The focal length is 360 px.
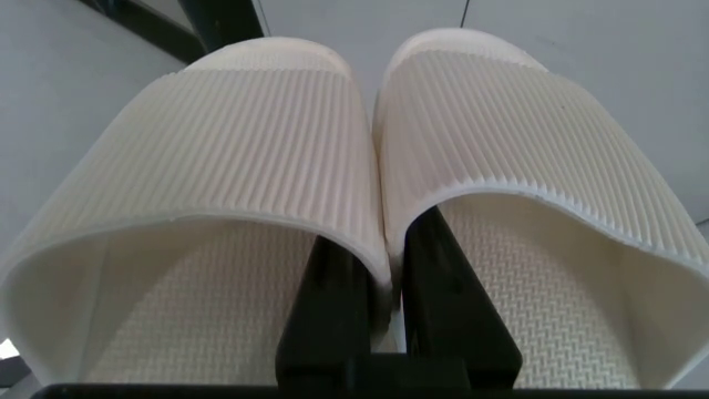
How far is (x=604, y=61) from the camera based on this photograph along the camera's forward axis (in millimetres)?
350

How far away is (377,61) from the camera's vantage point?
41.9 centimetres
